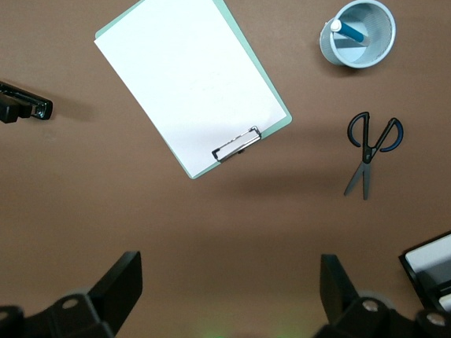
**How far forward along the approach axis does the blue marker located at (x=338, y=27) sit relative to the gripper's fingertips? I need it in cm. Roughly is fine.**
About 27 cm along the axis.

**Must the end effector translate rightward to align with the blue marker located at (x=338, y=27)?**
Yep.

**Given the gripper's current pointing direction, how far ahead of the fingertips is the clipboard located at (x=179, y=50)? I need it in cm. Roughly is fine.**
39 cm.

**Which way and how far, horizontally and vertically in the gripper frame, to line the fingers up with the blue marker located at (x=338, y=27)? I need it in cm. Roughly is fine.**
Move 13 cm to the right and 20 cm up.

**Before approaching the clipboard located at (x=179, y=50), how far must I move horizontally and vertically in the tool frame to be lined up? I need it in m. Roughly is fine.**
To line the gripper up with the clipboard located at (x=179, y=50) in its own frame, it should move 0.11 m to the left and 0.19 m up.

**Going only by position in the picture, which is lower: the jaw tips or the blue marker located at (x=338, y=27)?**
In the picture, the jaw tips appear lower than the blue marker located at (x=338, y=27).

